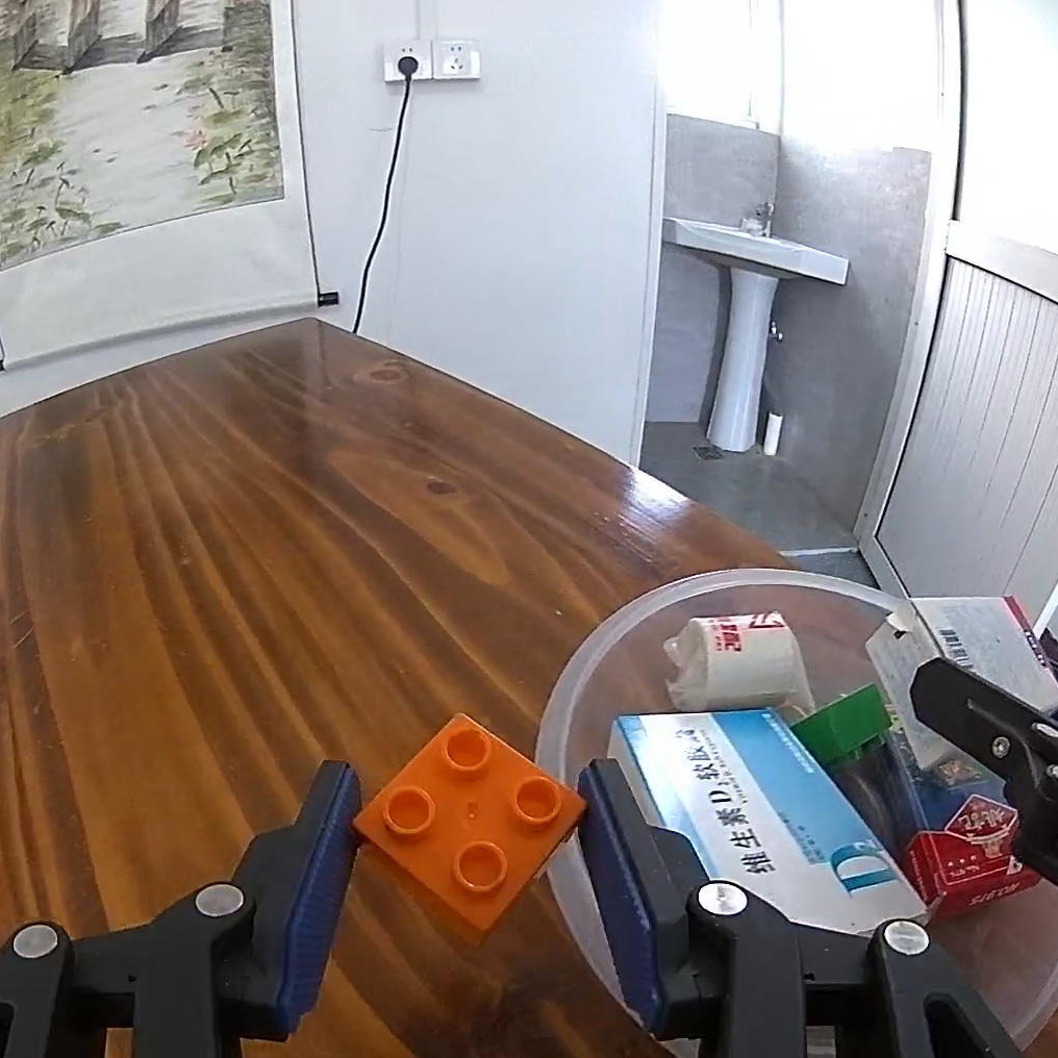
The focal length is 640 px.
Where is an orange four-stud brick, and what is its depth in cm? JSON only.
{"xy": [471, 825], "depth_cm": 10.6}
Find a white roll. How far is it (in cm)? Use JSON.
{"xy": [734, 658], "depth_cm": 22.1}
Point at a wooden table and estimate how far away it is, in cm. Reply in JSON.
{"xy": [223, 544], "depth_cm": 34.7}
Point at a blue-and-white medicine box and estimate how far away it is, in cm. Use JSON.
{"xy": [765, 814], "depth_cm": 16.2}
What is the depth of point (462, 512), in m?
0.367
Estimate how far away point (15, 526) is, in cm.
38.1
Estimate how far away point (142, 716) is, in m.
0.251
